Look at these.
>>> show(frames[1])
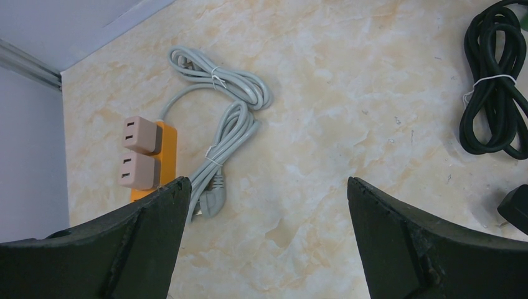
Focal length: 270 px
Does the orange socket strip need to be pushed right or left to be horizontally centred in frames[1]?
right
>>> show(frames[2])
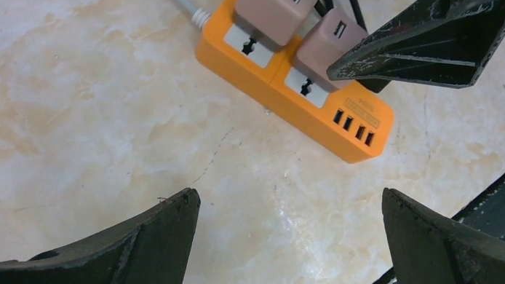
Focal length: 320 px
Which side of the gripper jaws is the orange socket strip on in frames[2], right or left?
right
